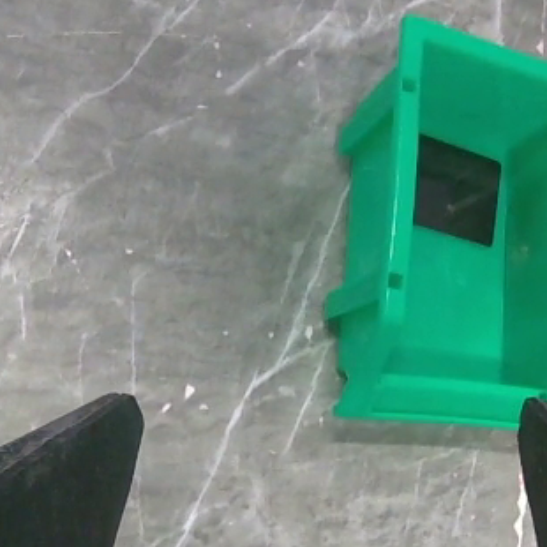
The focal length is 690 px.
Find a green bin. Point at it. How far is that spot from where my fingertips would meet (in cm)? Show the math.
Where the fingertips would meet: pixel (360, 416), depth ≈ 14.9 cm
Green bin: pixel (468, 311), depth ≈ 39.2 cm
Ahead = object depth − fingertip depth = 39.2 − 14.9 = 24.3 cm
Right of the fingertips ≈ 6.3 cm
Down from the fingertips ≈ -2.9 cm
Distance = √(ahead² + right² + down²) = √(24.3² + 6.3² + (-2.9)²) = 25.3 cm
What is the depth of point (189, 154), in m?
0.345
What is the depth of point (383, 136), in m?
0.327
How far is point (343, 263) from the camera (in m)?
0.369
